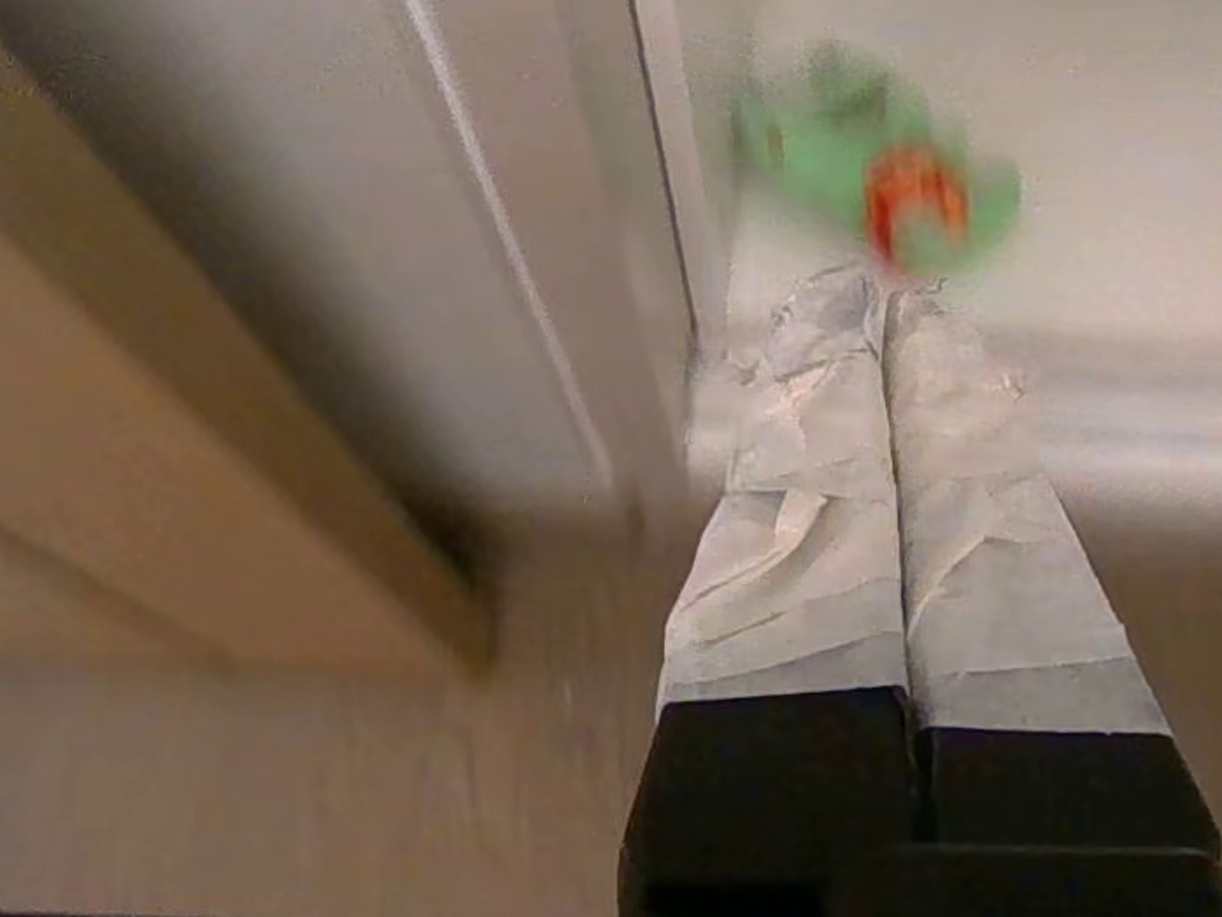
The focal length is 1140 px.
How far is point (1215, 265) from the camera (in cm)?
76.6
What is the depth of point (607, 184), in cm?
48.3
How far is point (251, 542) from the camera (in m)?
0.498
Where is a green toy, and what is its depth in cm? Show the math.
Position in the image: (840, 132)
Edge pixels: (779, 85), (988, 247)
Apparent size = √((988 - 779)² + (247 - 85)²) = 264 px
Physical size ≈ 17.5 cm
Depth = focal length × physical size / apparent size = 1140 × 17.5 / 264 = 75.6 cm
